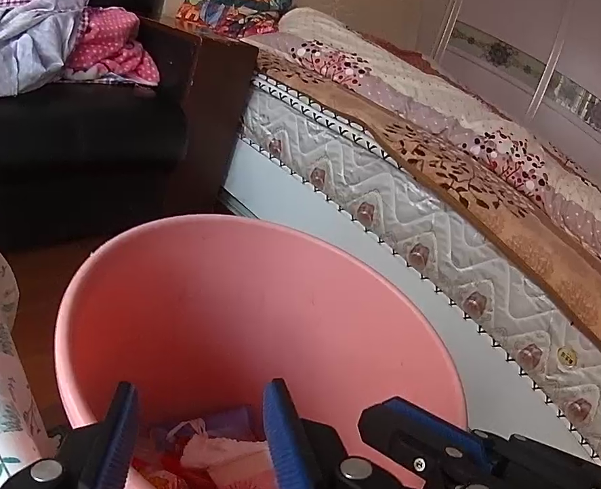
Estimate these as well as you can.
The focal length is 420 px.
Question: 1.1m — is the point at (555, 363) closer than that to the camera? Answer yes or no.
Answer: yes

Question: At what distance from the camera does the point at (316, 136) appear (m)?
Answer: approx. 0.964m

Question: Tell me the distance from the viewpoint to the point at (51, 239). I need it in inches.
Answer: approx. 33.3in

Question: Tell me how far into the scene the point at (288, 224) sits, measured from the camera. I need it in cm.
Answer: approx. 107.8cm

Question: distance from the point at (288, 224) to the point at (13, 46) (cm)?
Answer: approx. 78.6cm

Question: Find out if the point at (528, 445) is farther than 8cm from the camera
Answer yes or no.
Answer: yes

